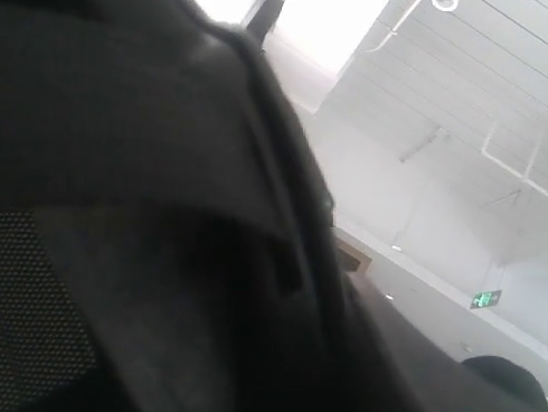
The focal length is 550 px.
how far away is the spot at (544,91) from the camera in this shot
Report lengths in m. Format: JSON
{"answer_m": 3.43}
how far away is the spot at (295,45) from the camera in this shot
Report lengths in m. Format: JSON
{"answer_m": 3.14}
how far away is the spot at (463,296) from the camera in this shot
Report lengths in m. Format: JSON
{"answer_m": 4.81}
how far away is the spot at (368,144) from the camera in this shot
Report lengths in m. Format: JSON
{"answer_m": 4.64}
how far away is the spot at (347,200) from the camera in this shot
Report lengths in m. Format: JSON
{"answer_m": 4.77}
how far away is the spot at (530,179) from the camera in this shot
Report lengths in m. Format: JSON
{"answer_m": 4.06}
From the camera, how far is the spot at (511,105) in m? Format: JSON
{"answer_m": 3.68}
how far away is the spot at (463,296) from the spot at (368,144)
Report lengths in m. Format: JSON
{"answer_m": 1.56}
